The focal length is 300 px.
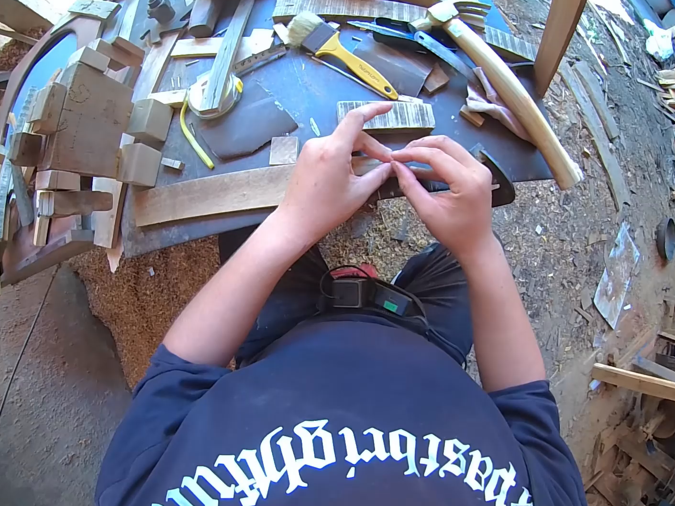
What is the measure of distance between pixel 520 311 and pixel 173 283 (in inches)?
44.30

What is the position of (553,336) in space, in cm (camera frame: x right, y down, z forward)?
(110.4, 40.1, 115.4)

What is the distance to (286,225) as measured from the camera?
0.272 meters

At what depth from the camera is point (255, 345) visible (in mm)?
470

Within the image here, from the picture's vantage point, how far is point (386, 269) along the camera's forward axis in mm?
1080

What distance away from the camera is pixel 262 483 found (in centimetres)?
13.7

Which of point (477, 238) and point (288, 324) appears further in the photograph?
point (288, 324)

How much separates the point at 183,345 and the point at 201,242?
796 mm

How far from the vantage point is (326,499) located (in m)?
0.129

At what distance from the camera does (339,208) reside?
0.892 ft

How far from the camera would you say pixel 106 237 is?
328 millimetres

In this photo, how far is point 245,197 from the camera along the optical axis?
1.071 feet

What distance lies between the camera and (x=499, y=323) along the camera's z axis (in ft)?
0.955

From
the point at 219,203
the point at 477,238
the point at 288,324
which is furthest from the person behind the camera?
the point at 288,324

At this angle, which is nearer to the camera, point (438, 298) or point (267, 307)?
point (267, 307)

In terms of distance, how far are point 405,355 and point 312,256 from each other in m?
0.262

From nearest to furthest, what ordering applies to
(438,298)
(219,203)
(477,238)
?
1. (477,238)
2. (219,203)
3. (438,298)

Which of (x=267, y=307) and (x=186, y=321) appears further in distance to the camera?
(x=267, y=307)

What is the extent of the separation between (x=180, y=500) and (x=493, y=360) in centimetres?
35.4

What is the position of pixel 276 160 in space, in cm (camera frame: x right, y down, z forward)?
(-6.9, -10.8, 32.5)

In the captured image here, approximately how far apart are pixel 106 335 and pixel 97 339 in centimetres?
5.3

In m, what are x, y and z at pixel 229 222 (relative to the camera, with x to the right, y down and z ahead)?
(-0.131, -0.038, 0.340)

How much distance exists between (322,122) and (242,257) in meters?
0.186
